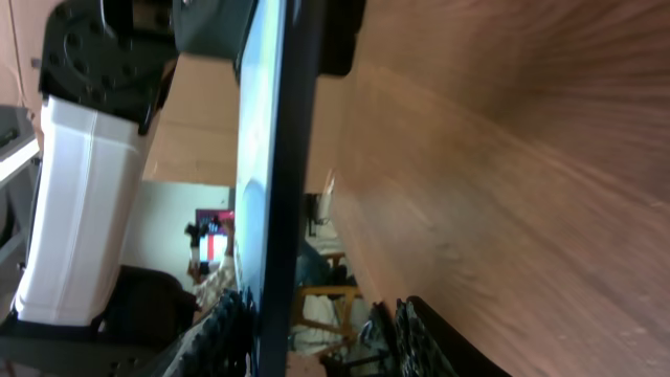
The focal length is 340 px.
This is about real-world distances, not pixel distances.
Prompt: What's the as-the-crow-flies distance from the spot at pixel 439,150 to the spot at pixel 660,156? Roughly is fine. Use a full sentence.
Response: The segment joining the spot at pixel 439,150 and the spot at pixel 660,156 has a length of 25 cm.

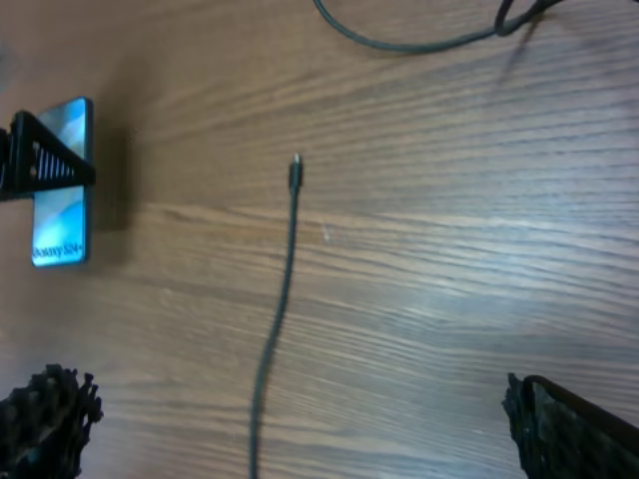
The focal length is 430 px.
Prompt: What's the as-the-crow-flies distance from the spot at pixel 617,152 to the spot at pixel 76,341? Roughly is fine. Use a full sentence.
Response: The segment joining the spot at pixel 617,152 and the spot at pixel 76,341 has a length of 51 cm.

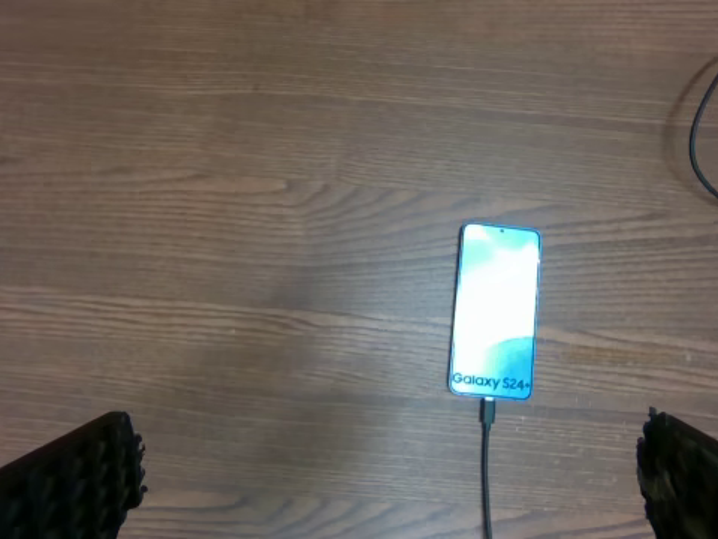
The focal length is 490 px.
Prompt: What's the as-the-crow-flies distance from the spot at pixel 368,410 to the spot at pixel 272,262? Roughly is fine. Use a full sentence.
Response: The segment joining the spot at pixel 368,410 and the spot at pixel 272,262 has a length of 16 cm.

